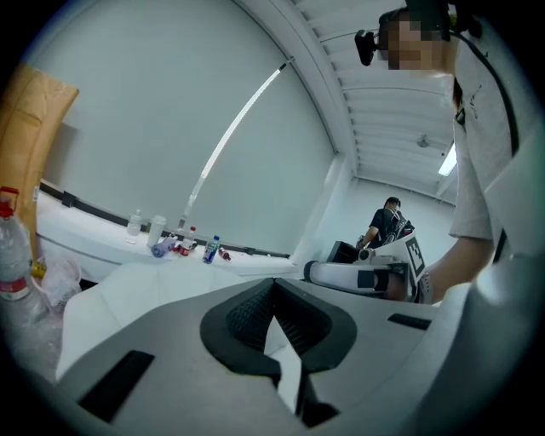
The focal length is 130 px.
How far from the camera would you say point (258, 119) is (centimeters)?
104.9

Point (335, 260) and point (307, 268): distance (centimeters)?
236.6

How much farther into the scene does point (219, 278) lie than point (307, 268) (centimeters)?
43.7

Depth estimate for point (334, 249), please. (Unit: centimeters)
224.9

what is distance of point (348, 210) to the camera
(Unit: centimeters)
294.2

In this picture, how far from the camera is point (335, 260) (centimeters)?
210.9

